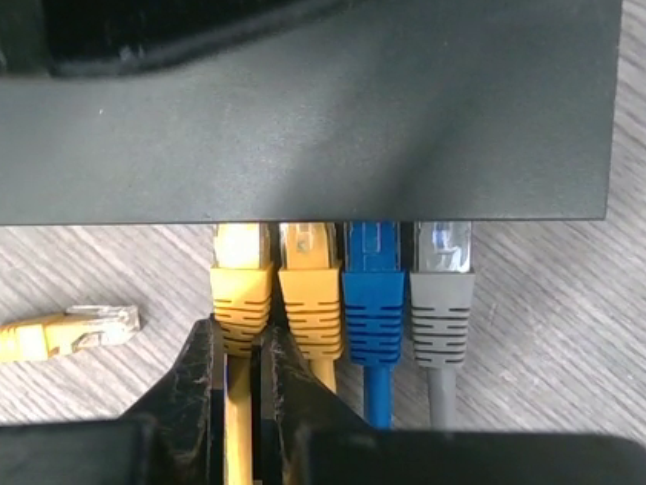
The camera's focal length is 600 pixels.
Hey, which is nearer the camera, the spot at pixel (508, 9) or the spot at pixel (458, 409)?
the spot at pixel (508, 9)
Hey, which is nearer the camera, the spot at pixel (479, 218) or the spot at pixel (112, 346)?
the spot at pixel (479, 218)
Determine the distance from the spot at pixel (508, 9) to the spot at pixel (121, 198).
~8.4cm
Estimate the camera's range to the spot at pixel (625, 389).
~14.1cm
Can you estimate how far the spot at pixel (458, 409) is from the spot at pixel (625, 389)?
~3.7cm
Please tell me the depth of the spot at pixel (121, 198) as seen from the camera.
~12.6cm
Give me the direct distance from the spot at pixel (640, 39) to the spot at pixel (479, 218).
~5.2cm
